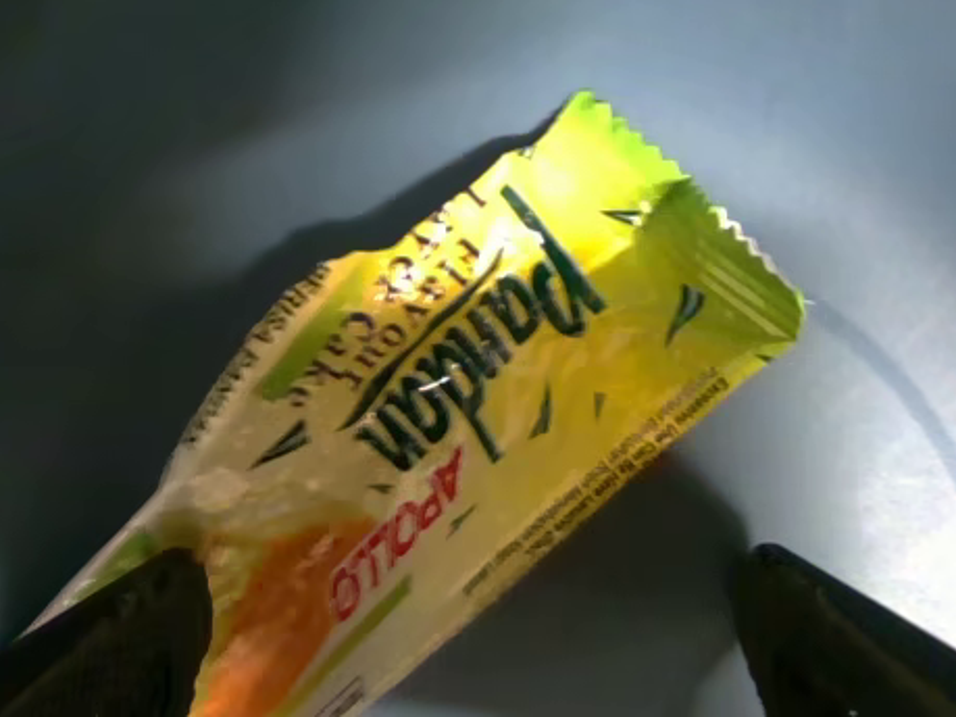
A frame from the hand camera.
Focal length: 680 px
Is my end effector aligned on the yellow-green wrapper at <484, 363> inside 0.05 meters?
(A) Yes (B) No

A

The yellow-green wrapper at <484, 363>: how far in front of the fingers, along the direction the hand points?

0.009 meters

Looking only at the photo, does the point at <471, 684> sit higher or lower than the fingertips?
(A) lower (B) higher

A

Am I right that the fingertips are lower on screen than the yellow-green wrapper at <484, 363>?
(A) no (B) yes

B

